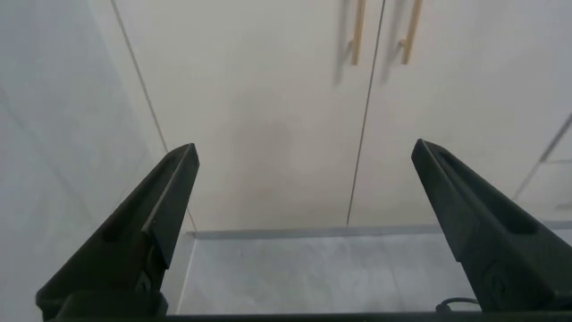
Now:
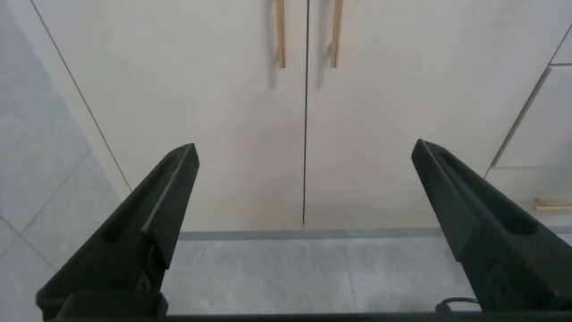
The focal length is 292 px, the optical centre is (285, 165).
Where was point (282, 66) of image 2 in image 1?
[354, 63]
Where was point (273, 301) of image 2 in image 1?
[318, 299]
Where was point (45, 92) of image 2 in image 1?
[113, 89]
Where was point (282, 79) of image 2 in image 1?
[347, 75]
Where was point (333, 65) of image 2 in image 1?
[404, 62]
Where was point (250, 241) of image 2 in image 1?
[288, 240]
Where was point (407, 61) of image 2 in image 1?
[473, 58]
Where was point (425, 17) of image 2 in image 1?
[498, 14]
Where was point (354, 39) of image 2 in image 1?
[425, 36]
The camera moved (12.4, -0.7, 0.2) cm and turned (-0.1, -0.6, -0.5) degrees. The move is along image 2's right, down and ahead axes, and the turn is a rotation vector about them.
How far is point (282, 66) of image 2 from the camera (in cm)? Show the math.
Same point in image 1: (354, 63)
Lens distortion: small
With the camera's turn undone = (354, 63) rotated by (0.1, 0.6, 0.5) degrees = (358, 63)
Disparity in x = 358 - 282 = 76 px
Pixels from centre = 358 - 285 = 73 px
Depth = (focal length * move right - pixels from centre * move ahead) / disparity = (292 * 12.4 - 73 * 0.2) / 76 = (3620.8 - 14.6) / 76 = 3606.2 / 76 = 47.4 cm
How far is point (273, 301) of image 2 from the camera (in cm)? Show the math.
Same point in image 1: (318, 299)
Lens distortion: small
With the camera's turn undone = (318, 299) rotated by (0.1, 0.6, 0.5) degrees = (320, 299)
Disparity in x = 320 - 273 = 47 px
Pixels from centre = 320 - 285 = 35 px
Depth = (focal length * move right - pixels from centre * move ahead) / disparity = (292 * 12.4 - 35 * 0.2) / 47 = (3620.8 - 7) / 47 = 3613.8 / 47 = 76.9 cm
